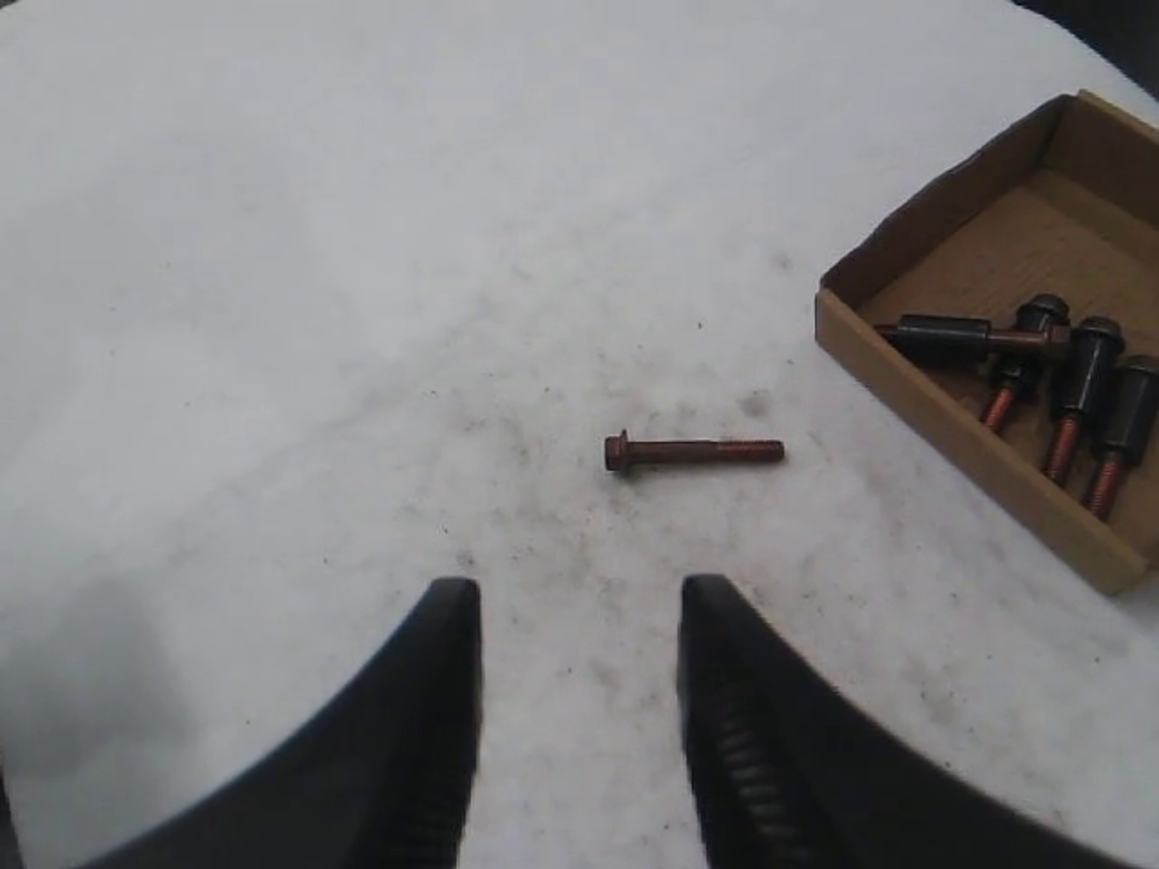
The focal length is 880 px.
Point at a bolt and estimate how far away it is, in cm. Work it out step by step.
Pixel: (694, 451)
Opposite edges: (606, 454), (779, 440)
Apparent size = √((779 - 606)² + (454 - 440)²) = 174 px
True size ≈ 7.2 cm
Distance from the camera = focal length · true size / apparent size = 880 · 7.2 / 174 = 36.4 cm
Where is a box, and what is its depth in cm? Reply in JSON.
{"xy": [942, 415], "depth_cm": 33.3}
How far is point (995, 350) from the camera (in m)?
0.354
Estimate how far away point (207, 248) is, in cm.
47.3
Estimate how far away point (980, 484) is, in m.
0.347
